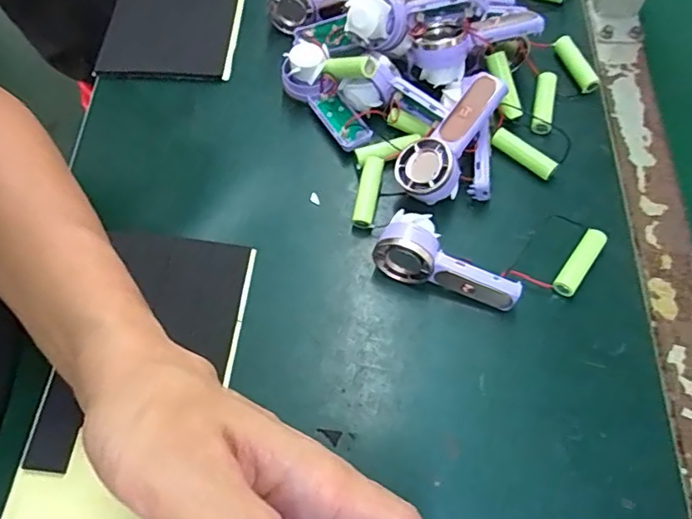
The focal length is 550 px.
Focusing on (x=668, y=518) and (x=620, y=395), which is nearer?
(x=668, y=518)

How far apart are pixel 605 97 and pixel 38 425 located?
455 millimetres

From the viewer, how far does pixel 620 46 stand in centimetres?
45.5

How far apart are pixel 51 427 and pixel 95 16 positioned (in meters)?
0.482

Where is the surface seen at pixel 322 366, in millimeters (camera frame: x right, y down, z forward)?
(-15, 66, 339)

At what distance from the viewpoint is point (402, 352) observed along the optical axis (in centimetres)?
34.2

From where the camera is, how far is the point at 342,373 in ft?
1.106

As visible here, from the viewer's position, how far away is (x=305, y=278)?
1.201 ft

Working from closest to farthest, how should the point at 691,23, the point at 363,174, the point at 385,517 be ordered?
the point at 385,517
the point at 363,174
the point at 691,23

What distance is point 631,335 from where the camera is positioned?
0.346 metres

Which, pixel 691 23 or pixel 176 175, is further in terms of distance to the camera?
pixel 691 23

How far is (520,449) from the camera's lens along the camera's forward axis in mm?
317

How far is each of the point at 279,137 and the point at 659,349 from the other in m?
0.303

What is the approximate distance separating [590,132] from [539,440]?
9.43 inches

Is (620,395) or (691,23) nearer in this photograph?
(620,395)

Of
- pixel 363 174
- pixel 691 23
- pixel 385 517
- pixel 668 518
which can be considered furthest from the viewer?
pixel 691 23

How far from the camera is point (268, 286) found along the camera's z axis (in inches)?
14.25

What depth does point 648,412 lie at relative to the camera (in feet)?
1.073

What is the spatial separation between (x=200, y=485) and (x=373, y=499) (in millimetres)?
70

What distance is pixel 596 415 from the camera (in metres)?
0.325

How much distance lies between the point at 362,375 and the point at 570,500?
0.136m

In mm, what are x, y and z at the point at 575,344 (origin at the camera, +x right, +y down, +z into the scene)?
(145, 54, 343)

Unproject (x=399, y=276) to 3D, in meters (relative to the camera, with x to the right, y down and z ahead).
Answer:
(0.035, 0.011, 0.361)
